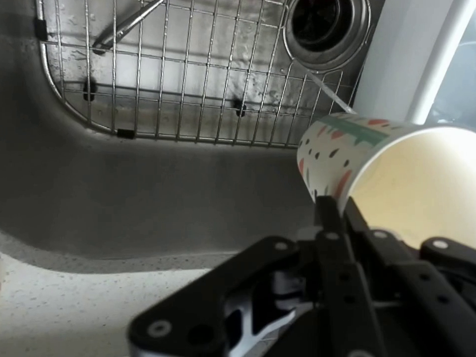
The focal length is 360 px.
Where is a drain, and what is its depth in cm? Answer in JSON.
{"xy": [327, 29], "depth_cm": 51.6}
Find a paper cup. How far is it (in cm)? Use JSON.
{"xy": [424, 175], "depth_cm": 20.2}
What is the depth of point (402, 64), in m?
0.402
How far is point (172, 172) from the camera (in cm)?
46.1
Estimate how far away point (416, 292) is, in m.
0.090
